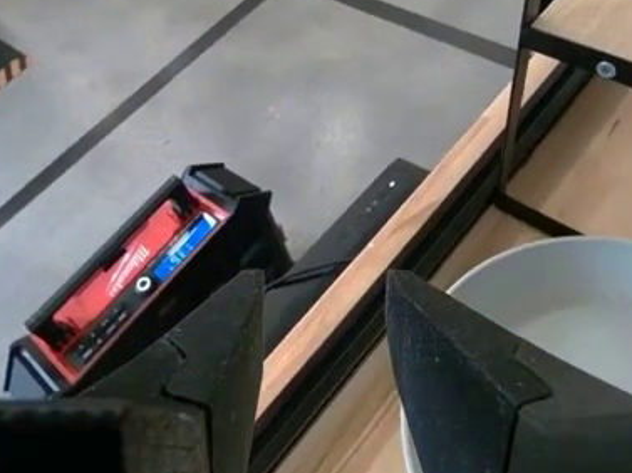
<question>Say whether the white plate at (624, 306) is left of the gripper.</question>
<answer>no</answer>
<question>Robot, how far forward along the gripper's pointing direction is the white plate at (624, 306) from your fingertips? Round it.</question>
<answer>Approximately 16 cm.</answer>
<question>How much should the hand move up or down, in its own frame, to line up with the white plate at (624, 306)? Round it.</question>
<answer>10 cm down.</answer>
